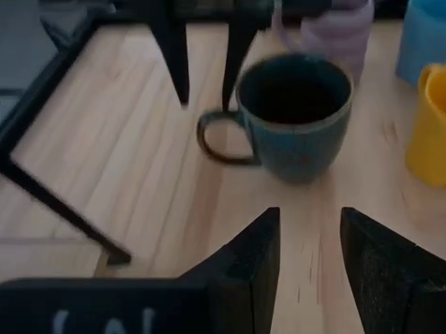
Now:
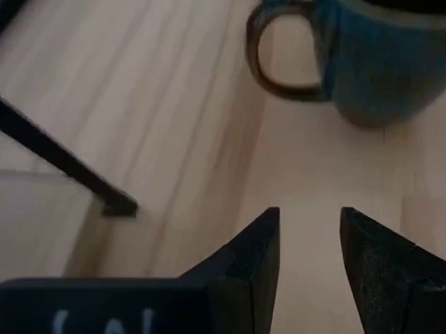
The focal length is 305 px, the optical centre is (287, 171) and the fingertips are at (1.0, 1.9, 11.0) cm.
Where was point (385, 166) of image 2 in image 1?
[309, 210]
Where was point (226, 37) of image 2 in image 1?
[192, 127]
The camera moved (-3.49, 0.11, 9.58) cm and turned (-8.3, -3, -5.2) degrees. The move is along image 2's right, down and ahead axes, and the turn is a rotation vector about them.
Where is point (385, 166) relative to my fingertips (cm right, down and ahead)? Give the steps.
In image 1: (309, 210)
Lens distortion: small
With the camera's turn undone = (309, 210) rotated by (8.3, 3, 5.2) degrees = (323, 168)
Disparity in x = 323 - 385 = -62 px
Pixels from centre = 323 - 287 = 36 px
Depth = (focal length * move right - pixels from centre * move ahead) / disparity = (305 * (-3.49) - 36 * 9.58) / (-62) = (-1064.45 - 344.88) / (-62) = -1409.33 / (-62) = 22.7 cm
Right of the camera = (x - centre x) * depth / focal length = (385 - 287) * 22.7 / 305 = 7.3 cm
Down from the camera = (y - centre y) * depth / focal length = (166 - 171) * 22.7 / 305 = -0.4 cm
Offset = (right, down, depth) - fingertips = (7.3, -0.4, 22.7) - (1.0, 1.9, 11.0) = (6.3, -2.3, 11.7) cm
Would the fingertips close on that exact spot? no
